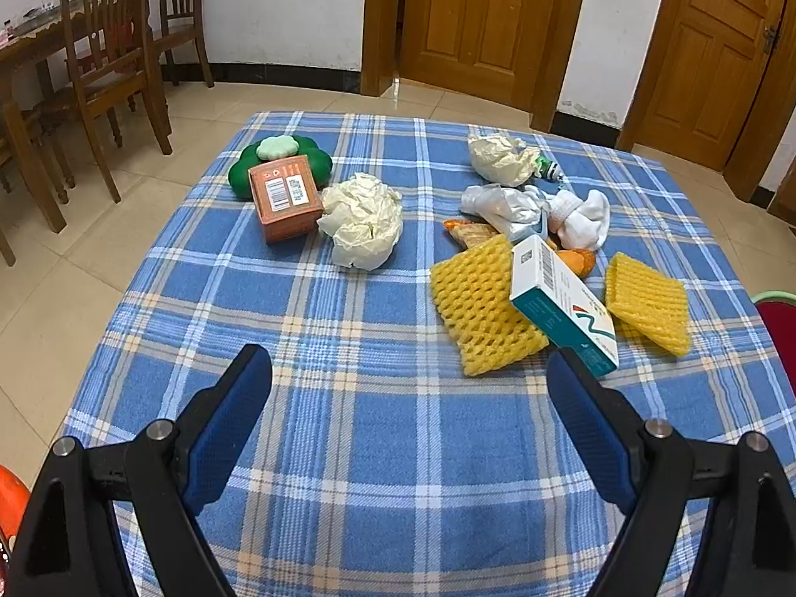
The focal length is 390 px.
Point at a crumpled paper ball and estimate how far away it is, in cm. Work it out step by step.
Location: (363, 219)
Edges: (354, 268), (365, 173)
Apparent span = √((365 - 354)² + (268 - 173)²) = 96 px
True span ≈ 6.8 cm
Depth = focal length · true span / apparent span = 390 · 6.8 / 96 = 27.6 cm
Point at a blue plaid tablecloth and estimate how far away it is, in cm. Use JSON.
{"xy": [366, 432], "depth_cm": 18.7}
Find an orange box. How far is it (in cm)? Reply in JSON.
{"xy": [285, 199], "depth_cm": 24.8}
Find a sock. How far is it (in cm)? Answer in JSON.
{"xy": [585, 215], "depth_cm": 29.2}
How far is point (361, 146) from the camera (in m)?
0.40
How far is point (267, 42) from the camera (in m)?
1.79
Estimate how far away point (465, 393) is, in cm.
20.8
